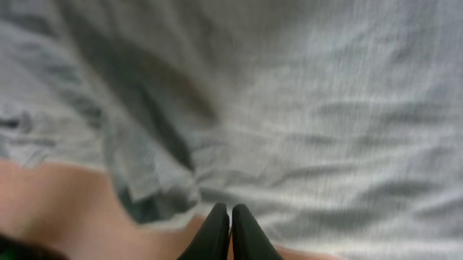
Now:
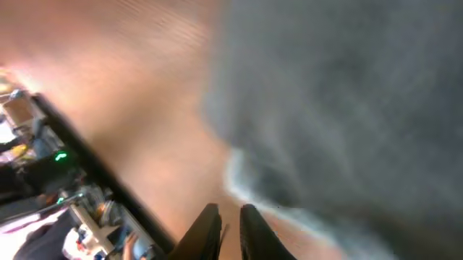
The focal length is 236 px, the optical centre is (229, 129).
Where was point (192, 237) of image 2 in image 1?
on the gripper
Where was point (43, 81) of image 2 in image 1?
out of view
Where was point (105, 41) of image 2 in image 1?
hidden
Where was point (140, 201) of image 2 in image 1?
out of view
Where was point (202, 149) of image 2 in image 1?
hidden
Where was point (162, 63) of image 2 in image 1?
hidden
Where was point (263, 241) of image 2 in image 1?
on the gripper
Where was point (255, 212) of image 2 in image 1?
on the gripper
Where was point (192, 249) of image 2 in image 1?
on the gripper
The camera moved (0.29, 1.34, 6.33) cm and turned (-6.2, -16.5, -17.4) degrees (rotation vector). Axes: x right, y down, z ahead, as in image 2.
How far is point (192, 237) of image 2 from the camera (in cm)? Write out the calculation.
In image 1: it moves with the camera, so can't triangulate
Estimated depth: about 6.5 cm
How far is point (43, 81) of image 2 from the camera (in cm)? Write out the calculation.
In image 1: out of view, so can't triangulate
Estimated depth: about 39.8 cm
